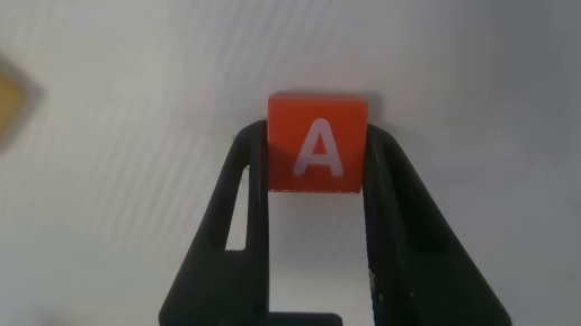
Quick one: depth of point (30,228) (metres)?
0.139 m
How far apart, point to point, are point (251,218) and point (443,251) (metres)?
0.042 m
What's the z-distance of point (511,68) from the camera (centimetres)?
12.1 cm
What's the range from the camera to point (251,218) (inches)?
3.4 in
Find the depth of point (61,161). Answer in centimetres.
13.1 cm
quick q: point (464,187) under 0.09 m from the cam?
no
